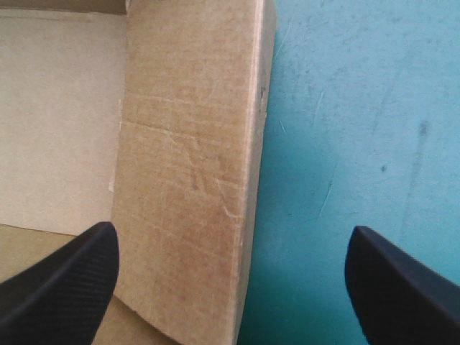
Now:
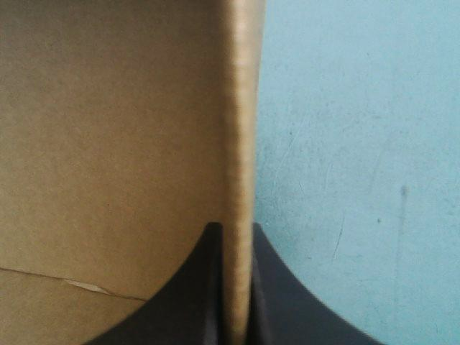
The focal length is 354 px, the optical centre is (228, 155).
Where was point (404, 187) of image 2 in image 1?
[424, 122]
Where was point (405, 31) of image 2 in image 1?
out of view
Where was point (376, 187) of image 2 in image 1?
[385, 123]
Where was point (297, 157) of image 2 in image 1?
[278, 85]
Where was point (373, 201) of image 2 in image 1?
[378, 142]
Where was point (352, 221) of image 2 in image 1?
[347, 169]
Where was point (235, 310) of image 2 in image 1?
moved
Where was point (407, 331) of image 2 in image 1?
hidden
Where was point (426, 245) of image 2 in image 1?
[446, 199]
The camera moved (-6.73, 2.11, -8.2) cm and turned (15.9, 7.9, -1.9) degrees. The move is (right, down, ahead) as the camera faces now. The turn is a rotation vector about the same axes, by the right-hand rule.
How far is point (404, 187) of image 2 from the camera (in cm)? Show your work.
In image 1: (424, 122)
Lens distortion: small
With the camera's turn undone = (424, 122) rotated by (-15.9, -7.9, 1.9) degrees = (366, 226)
Parallax in y = 226 - 187 = 39 px
Pixels from centre = 226 - 155 = 71 px
Depth = (focal length * move down - pixels from centre * move ahead) / parallax = (354 * 2.11 - 71 * (-8.2)) / 39 = (746.94 - (-582.2)) / 39 = 1329.14 / 39 = 34.1 cm
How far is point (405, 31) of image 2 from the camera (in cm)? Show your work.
In image 1: out of view, so can't triangulate
Depth ~ 36.9 cm
